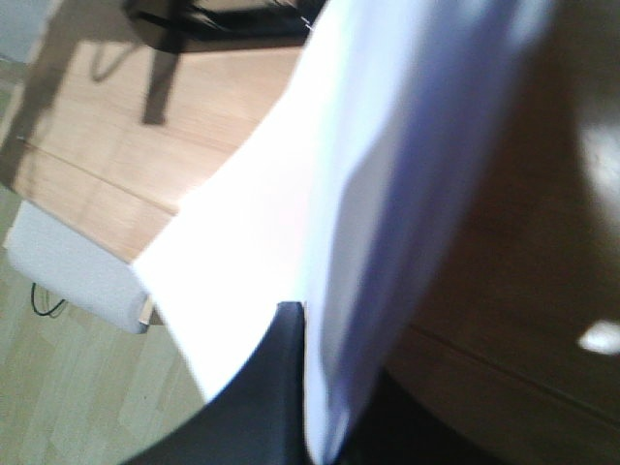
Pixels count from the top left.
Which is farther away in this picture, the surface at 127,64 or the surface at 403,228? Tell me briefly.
That would be the surface at 127,64.

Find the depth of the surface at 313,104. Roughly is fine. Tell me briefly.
270 mm or so.

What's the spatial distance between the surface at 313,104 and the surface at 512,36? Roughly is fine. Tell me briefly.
I'd say 107 mm.

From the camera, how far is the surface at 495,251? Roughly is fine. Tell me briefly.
I'd say 195 mm.

